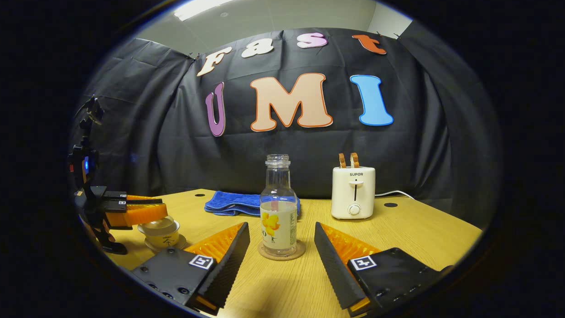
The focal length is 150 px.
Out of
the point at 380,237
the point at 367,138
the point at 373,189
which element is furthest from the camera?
the point at 367,138

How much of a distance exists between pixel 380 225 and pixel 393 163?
0.362 metres

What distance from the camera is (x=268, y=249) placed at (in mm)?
197

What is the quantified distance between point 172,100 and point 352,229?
112.3 cm

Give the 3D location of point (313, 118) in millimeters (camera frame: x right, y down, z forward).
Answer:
(128, -190, 571)

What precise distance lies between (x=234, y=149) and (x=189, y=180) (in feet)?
1.029

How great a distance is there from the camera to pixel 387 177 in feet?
1.639

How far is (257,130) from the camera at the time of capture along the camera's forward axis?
2.098ft

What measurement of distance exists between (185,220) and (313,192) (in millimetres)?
487

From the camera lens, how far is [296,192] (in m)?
0.600

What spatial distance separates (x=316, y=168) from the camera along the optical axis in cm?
57.5

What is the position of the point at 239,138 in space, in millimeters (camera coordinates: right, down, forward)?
(-204, -110, 664)

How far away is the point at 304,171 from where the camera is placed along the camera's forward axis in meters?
0.587

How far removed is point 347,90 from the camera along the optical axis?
53.2cm

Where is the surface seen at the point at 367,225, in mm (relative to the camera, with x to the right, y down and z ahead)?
(209, 185, 281)

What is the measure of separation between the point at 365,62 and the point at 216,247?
0.913m

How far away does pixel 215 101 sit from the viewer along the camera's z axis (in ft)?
2.243

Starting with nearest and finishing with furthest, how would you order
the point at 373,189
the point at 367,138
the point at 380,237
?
the point at 380,237 < the point at 373,189 < the point at 367,138

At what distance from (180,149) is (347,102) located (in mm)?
827

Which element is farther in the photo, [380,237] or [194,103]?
[194,103]

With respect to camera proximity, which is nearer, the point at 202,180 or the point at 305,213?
the point at 305,213

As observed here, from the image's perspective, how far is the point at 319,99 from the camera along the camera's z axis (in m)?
0.564
